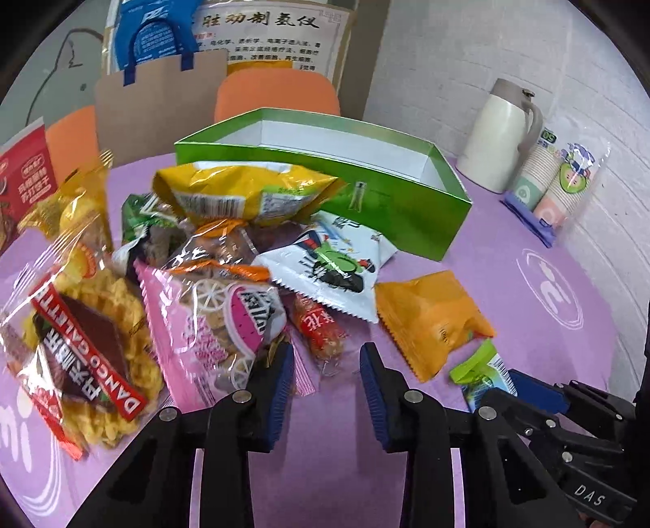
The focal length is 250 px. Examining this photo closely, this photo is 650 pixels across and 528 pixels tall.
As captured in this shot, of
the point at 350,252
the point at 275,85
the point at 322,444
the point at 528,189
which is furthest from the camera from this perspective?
the point at 275,85

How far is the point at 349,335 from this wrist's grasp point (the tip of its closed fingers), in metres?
0.027

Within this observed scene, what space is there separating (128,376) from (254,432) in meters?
0.075

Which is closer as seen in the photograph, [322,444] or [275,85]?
[322,444]

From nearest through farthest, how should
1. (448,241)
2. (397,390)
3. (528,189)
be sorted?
(397,390) → (448,241) → (528,189)

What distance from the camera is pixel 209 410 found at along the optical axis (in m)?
0.073

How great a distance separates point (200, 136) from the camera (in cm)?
20.8

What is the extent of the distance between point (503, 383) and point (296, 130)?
399 millimetres

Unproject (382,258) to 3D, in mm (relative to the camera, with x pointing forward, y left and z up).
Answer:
(183, -41, 21)

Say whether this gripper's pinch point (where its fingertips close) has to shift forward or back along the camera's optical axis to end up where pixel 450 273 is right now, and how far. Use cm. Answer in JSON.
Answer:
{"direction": "forward", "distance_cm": 4.6}

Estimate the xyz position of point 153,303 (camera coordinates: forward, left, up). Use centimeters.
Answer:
(8.6, 7.2, -0.7)

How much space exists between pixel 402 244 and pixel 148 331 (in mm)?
202

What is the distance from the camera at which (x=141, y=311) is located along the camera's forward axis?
0.313ft

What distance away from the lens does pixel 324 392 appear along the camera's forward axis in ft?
0.418

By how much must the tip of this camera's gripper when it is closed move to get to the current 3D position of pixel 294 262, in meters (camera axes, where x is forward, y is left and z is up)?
(0.012, 0.018, 0.048)

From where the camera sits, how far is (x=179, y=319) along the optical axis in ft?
0.283

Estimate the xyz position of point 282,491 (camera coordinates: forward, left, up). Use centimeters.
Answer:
(8.8, 2.1, -9.7)

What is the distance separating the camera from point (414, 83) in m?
0.587

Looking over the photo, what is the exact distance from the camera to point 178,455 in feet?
0.167

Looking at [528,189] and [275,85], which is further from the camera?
[275,85]

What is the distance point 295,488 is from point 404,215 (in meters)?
0.200

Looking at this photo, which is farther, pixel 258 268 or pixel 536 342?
pixel 536 342

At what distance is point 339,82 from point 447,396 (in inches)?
43.26

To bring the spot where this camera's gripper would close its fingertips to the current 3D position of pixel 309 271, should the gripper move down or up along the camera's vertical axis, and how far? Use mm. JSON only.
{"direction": "up", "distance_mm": 43}

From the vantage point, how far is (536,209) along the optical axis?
335 mm

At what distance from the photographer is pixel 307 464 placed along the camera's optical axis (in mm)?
100

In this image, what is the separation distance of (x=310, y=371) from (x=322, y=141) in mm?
337
